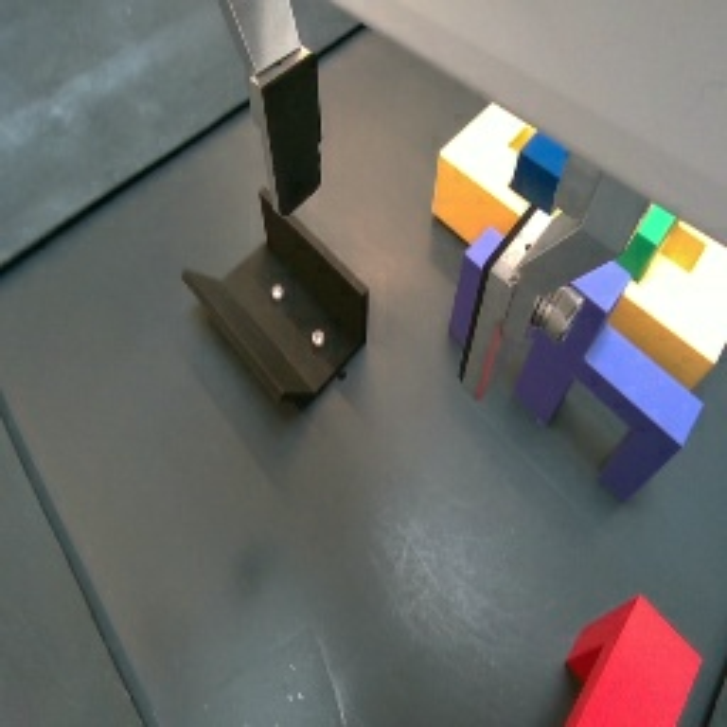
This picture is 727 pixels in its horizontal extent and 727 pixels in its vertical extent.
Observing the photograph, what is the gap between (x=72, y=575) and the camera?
0.274m

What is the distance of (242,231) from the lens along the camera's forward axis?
41.4cm

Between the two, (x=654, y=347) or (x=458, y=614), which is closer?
(x=458, y=614)

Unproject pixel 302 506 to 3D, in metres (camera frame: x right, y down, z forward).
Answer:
(-0.036, 0.074, 0.303)

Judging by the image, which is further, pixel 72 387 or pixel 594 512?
pixel 72 387

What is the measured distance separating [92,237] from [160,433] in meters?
0.185

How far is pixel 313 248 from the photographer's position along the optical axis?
33.9cm

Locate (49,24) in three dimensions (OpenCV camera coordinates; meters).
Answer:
(-0.275, -0.229, 0.396)

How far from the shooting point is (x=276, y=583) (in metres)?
0.282

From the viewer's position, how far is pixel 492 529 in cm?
29.6

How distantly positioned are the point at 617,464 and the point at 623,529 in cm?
3.5

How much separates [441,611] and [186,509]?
0.580 ft

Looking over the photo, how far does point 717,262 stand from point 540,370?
151mm

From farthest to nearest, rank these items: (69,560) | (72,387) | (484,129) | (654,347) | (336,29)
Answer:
(336,29) > (484,129) > (72,387) > (654,347) > (69,560)

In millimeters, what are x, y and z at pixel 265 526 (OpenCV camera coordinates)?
(-60, 82, 297)

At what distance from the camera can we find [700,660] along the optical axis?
0.662 feet

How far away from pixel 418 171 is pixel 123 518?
0.349 meters

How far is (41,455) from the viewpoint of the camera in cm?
32.0

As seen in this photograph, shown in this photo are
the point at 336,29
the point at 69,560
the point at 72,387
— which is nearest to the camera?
the point at 69,560

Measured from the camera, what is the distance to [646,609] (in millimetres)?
211

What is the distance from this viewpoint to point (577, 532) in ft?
0.967

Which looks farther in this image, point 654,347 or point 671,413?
point 654,347

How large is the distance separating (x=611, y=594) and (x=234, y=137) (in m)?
0.457
